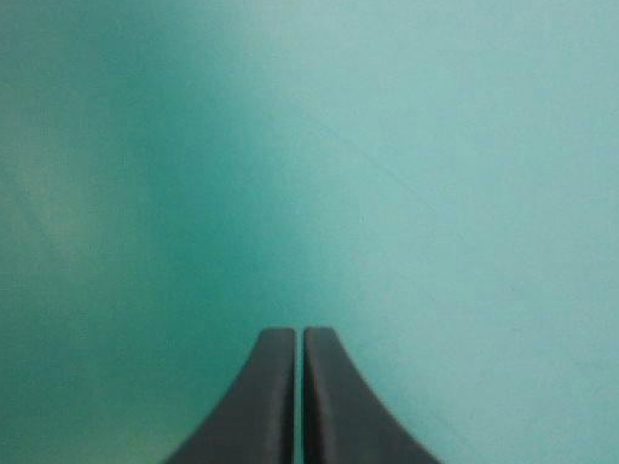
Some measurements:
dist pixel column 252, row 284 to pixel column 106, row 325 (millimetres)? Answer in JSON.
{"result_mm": 96}
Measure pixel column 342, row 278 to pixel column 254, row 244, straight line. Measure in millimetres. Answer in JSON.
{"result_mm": 62}
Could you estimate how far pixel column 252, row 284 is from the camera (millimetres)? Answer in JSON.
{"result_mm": 382}
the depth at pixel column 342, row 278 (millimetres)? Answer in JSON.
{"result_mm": 378}
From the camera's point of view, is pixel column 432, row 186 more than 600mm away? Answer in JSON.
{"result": false}
